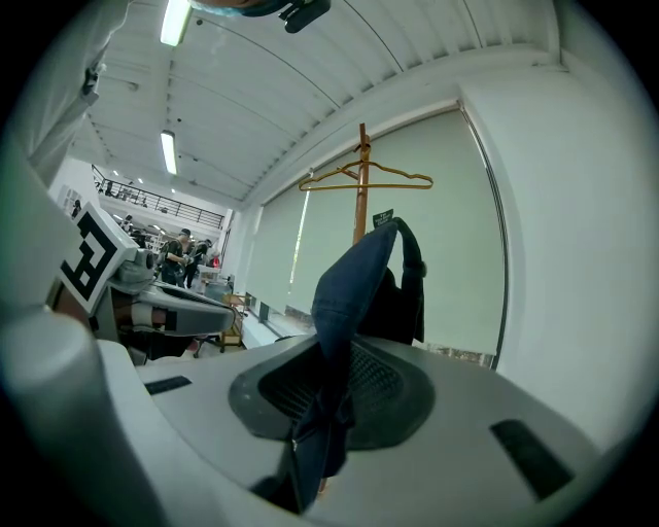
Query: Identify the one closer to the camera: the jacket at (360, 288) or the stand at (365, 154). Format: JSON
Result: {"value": "jacket"}
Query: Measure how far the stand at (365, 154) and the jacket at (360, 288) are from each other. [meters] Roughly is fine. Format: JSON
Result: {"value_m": 0.51}
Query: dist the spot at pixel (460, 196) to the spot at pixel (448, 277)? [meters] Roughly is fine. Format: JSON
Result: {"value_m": 0.47}
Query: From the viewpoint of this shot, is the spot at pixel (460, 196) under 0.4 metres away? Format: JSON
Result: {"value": false}
